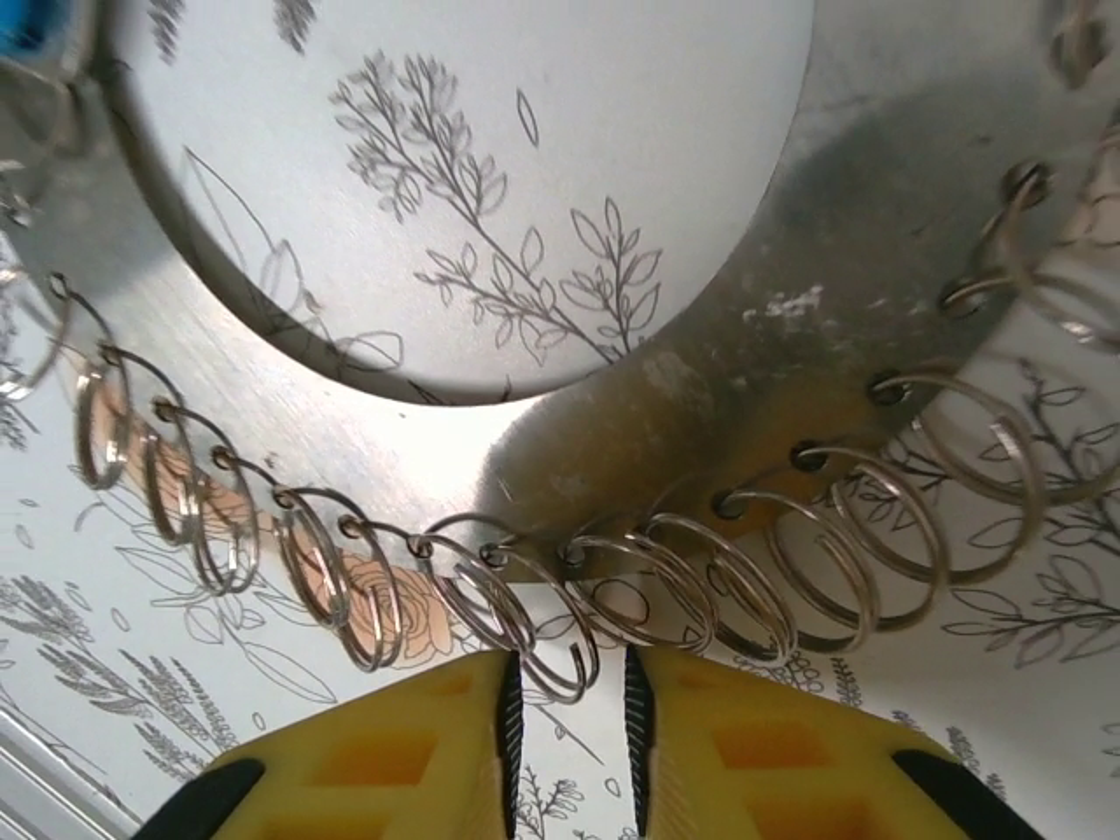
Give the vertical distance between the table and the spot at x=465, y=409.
0.0 inches

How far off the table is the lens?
3.1 inches

